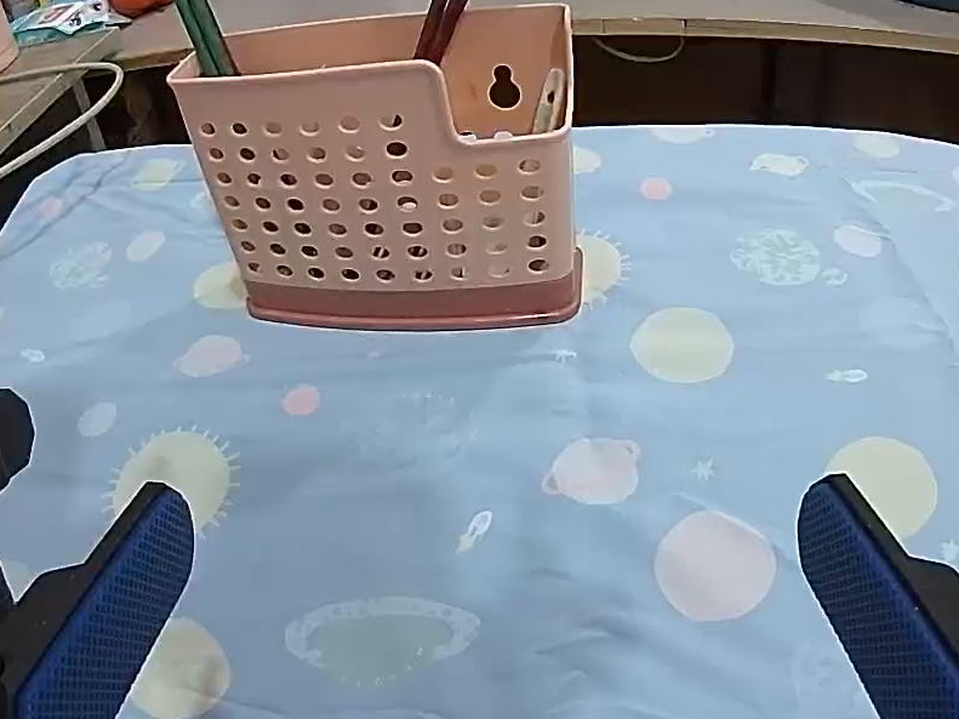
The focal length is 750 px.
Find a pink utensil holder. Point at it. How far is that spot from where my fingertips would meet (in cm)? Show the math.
Where the fingertips would meet: pixel (504, 488), depth ~ 12.9 cm
Pink utensil holder: pixel (360, 214), depth ~ 35.0 cm
Ahead = object depth - fingertip depth = 35.0 - 12.9 = 22.1 cm
Right of the fingertips ~ -6.6 cm
Down from the fingertips ~ -6.8 cm
Straight-line distance = sqrt(ahead**2 + right**2 + down**2) = sqrt(22.1**2 + (-6.6)**2 + (-6.8)**2) = 24.0 cm
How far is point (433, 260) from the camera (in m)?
0.36
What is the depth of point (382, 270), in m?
0.37
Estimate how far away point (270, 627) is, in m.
0.27
